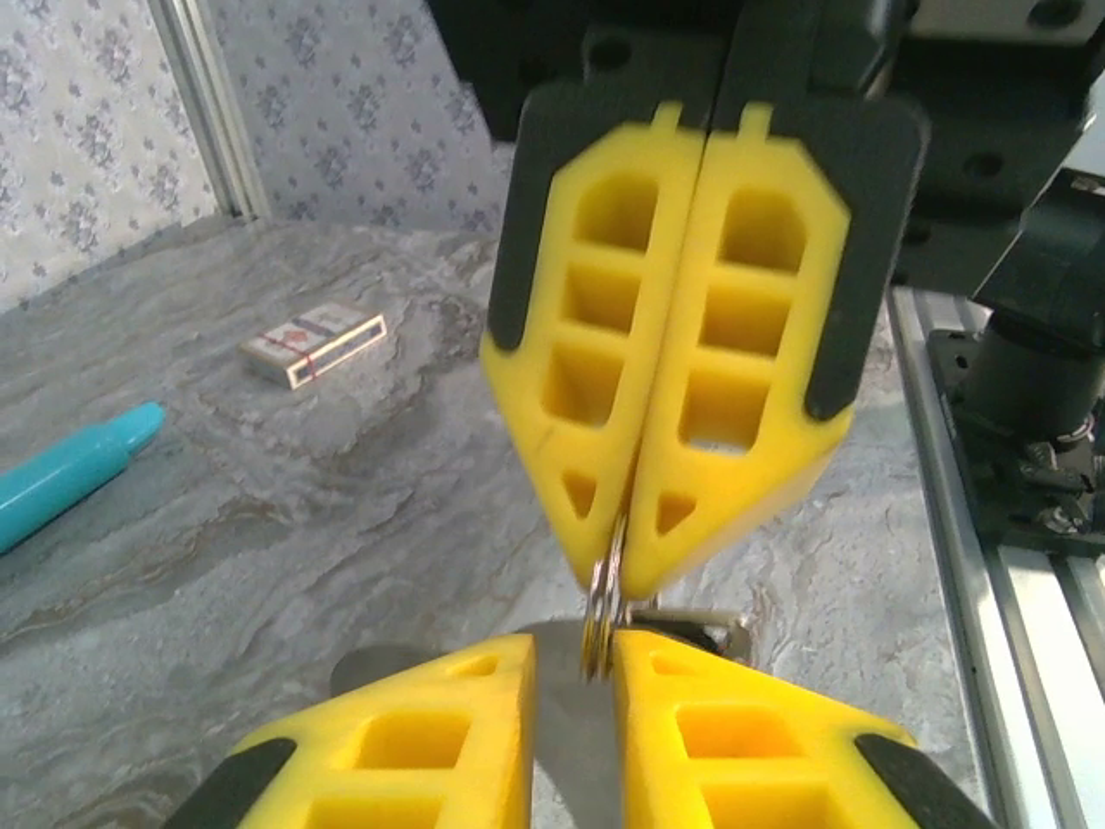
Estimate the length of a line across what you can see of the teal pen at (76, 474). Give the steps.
True span ≈ 3.3 cm
Endpoints: (55, 444), (90, 493)
Span in pixels = sqrt((90 - 55)^2 + (493 - 444)^2) = 60 px
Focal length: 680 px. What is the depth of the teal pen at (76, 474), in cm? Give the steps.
Depth = focal length * true span / span in pixels = 680 * 3.3 / 60 = 37.4 cm
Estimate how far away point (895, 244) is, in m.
0.082
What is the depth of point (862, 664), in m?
0.280
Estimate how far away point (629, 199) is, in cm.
9.4
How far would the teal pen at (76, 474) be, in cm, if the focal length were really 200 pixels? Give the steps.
Depth = focal length * true span / span in pixels = 200 * 3.3 / 60 = 11.0 cm
